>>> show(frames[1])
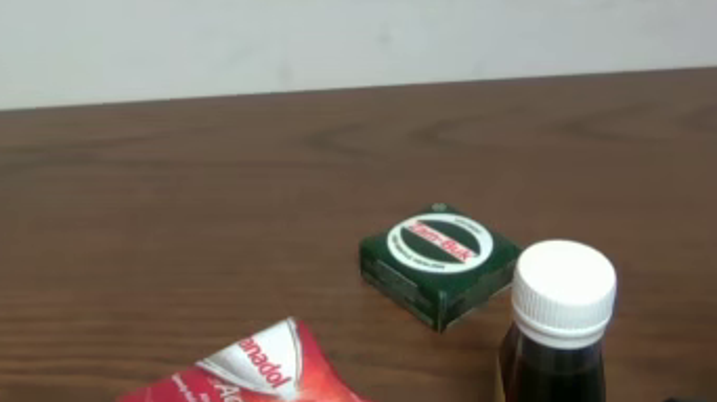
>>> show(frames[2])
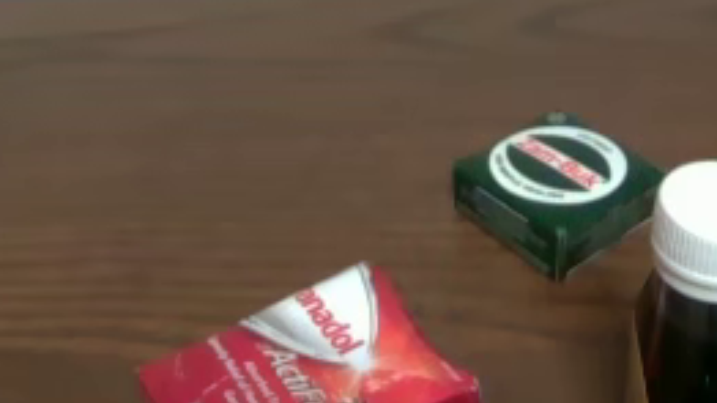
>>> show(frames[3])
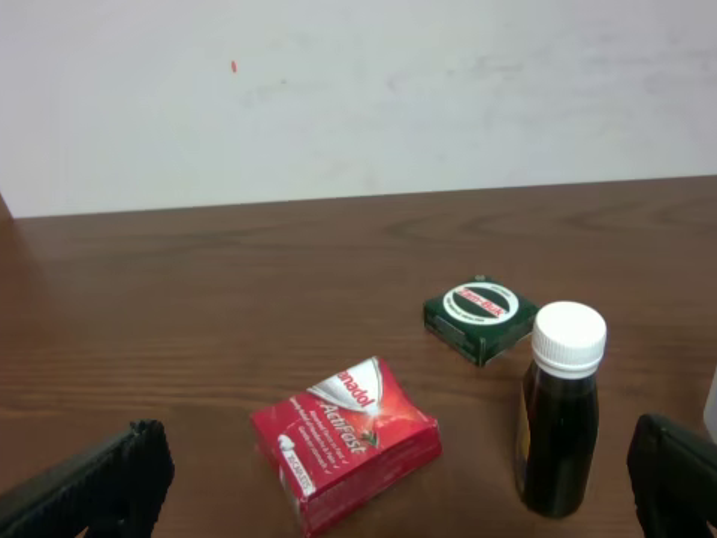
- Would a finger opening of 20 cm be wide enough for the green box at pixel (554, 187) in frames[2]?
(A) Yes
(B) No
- (A) Yes
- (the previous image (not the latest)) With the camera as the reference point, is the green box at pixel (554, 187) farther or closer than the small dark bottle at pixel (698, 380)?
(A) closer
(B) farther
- (B) farther
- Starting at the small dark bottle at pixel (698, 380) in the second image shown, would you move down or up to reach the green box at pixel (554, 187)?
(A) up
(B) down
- (A) up
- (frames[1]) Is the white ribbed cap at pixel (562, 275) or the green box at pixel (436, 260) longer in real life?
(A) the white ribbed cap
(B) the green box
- (B) the green box
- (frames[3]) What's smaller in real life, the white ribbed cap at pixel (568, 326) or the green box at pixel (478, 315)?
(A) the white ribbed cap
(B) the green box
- (A) the white ribbed cap
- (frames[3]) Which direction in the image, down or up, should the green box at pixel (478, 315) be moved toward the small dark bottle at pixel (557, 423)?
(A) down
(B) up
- (A) down
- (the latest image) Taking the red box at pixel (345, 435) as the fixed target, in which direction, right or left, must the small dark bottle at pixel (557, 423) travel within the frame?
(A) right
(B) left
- (B) left
